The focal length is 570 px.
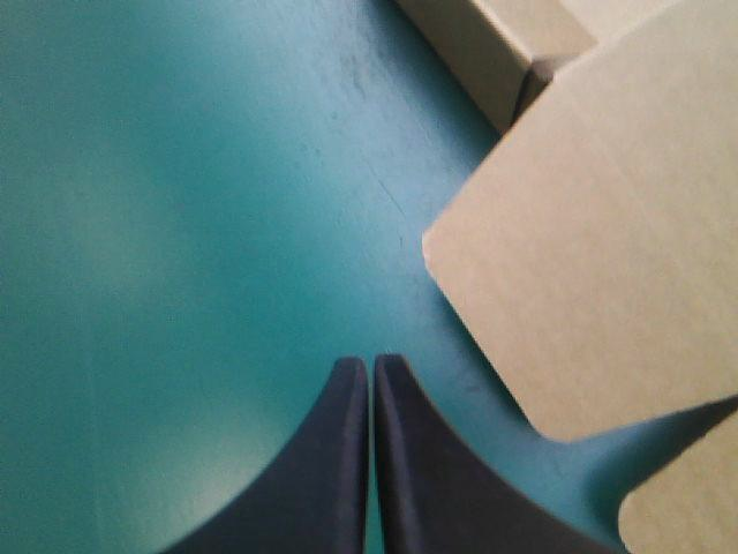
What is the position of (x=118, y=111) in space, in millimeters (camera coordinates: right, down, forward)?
(-172, -96, 402)

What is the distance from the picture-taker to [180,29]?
41.4cm

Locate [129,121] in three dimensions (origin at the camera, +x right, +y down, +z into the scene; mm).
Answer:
(-163, -88, 399)

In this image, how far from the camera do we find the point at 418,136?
0.37 m

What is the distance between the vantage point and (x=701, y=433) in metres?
0.30

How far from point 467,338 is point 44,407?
10.22 inches

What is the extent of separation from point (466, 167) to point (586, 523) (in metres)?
0.21

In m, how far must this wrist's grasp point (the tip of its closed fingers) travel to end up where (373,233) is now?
0.24

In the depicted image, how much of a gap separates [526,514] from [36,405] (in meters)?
0.37

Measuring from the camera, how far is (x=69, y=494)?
33.7 cm

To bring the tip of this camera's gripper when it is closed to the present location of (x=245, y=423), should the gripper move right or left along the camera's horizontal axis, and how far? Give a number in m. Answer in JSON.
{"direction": "left", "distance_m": 0.072}

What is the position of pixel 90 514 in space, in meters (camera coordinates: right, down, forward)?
(-0.158, 0.154, 0.333)

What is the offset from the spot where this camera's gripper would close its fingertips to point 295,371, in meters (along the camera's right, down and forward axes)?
(-0.042, 0.042, 0.221)

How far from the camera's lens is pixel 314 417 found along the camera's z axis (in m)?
0.09

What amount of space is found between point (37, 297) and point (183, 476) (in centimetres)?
15.1

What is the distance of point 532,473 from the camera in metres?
0.31

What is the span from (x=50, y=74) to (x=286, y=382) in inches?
11.26

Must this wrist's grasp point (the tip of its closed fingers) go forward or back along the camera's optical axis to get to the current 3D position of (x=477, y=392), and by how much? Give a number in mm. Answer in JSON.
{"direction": "forward", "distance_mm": 205}

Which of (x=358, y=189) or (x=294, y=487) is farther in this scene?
(x=358, y=189)

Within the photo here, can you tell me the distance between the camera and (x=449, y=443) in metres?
0.08

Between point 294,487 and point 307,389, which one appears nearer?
point 294,487

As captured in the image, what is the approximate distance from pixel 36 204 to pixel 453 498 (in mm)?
401

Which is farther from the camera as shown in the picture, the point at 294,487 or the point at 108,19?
the point at 108,19

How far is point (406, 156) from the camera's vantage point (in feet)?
1.21

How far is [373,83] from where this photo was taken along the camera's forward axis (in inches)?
15.12
